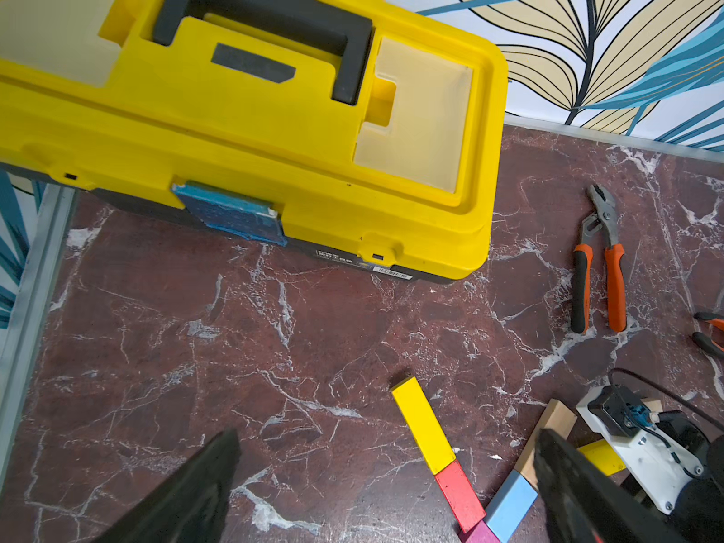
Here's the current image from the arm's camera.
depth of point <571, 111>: 43.2 cm.
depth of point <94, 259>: 33.5 cm.
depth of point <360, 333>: 34.6 cm.
